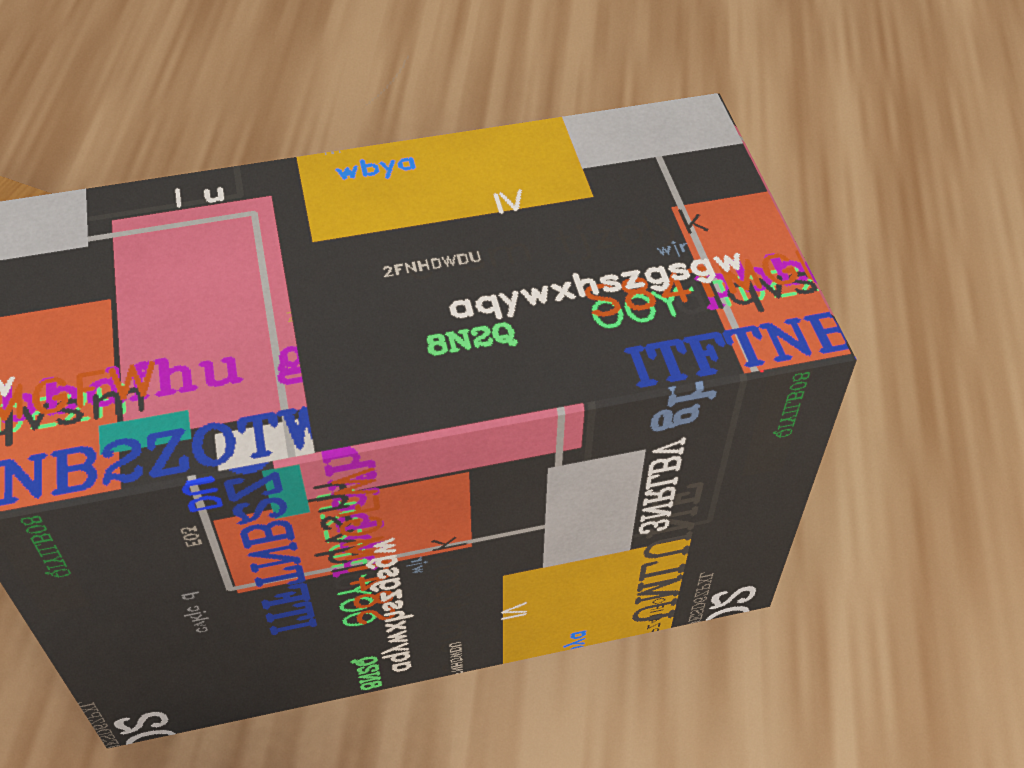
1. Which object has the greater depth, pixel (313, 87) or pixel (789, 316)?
Pixel (313, 87)
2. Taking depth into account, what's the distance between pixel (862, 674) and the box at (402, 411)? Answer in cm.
11.7 centimeters
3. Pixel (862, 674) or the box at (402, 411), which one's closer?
The box at (402, 411)
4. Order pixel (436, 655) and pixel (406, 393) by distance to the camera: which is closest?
Pixel (406, 393)
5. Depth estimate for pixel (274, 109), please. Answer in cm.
34.7 centimeters
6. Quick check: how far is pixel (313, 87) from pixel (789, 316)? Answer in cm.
19.9 centimeters
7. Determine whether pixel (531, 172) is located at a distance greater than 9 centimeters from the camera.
Yes
